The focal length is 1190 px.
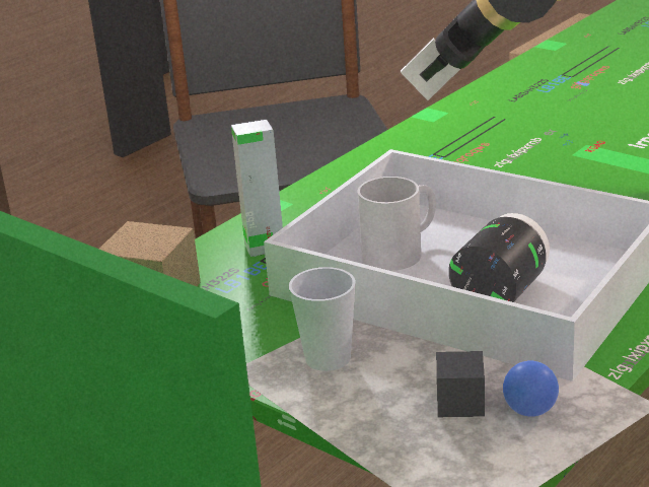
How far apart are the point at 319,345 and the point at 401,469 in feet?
0.634

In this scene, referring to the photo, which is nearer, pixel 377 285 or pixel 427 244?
pixel 377 285

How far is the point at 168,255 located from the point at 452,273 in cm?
33.7

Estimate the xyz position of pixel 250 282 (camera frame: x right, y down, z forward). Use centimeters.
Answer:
(-9.3, 4.9, 150.7)

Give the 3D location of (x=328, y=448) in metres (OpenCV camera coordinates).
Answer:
(0.004, 0.212, 1.235)

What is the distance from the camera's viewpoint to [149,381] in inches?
29.81

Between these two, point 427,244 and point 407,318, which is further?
point 427,244

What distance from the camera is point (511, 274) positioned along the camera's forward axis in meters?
1.349

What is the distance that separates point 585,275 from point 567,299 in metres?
0.063

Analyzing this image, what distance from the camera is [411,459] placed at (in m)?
1.176

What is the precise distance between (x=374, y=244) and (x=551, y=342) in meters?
0.307

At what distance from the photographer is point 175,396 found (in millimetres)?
744

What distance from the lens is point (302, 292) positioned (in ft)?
4.351

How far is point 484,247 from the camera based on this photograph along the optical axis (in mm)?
1358

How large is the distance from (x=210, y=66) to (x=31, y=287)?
6.062 feet

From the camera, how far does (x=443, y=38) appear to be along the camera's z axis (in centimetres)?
161.0

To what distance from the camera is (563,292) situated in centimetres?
142.6

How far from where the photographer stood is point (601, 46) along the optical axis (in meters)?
2.188

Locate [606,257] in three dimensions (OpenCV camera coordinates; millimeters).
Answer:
(356, 17, 1494)

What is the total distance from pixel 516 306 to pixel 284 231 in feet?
1.077
